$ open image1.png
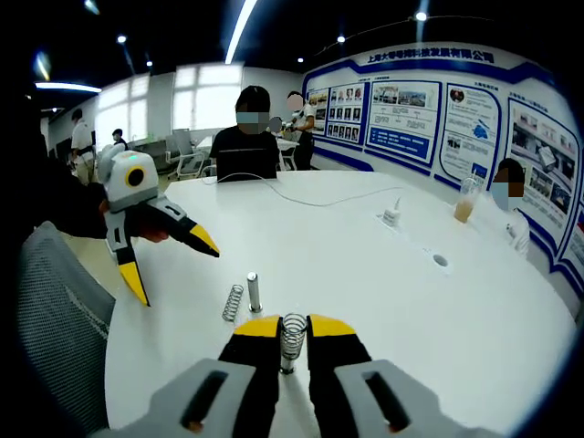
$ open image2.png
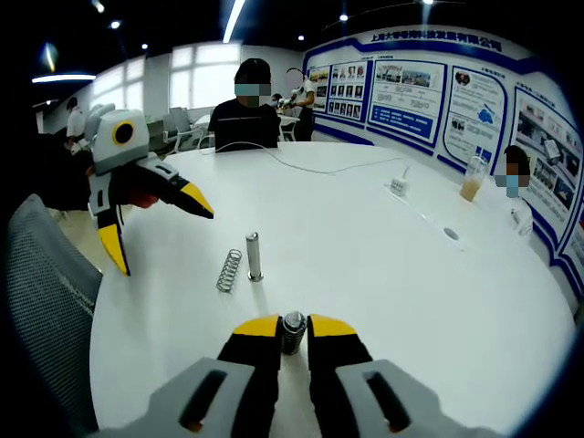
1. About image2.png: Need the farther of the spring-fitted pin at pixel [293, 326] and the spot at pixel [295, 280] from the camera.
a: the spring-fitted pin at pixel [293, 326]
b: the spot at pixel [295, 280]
b
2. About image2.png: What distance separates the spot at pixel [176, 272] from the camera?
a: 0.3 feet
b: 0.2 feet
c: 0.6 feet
c
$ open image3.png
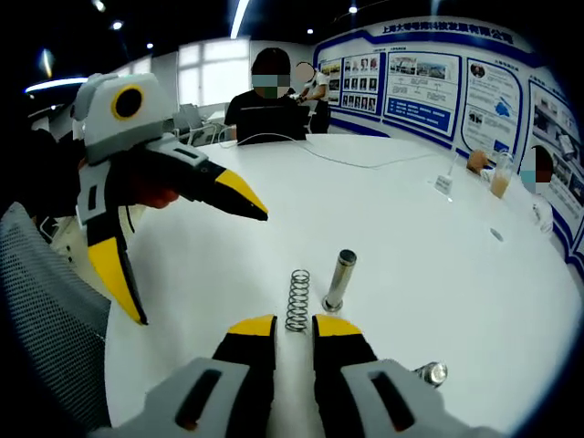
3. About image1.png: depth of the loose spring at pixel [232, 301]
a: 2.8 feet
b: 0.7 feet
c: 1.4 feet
b
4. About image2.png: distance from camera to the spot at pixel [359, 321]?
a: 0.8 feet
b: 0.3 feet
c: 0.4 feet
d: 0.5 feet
d
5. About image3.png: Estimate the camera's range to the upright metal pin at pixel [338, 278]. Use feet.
0.4 feet
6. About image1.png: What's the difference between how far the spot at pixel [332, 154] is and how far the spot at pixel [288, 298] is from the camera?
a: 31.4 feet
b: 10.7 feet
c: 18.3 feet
b
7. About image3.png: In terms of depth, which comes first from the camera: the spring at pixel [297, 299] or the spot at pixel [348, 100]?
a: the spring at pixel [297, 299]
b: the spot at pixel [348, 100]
a
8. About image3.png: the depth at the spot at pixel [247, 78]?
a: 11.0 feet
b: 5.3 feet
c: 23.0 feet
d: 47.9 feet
a
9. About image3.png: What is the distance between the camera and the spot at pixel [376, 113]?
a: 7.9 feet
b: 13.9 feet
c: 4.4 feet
a
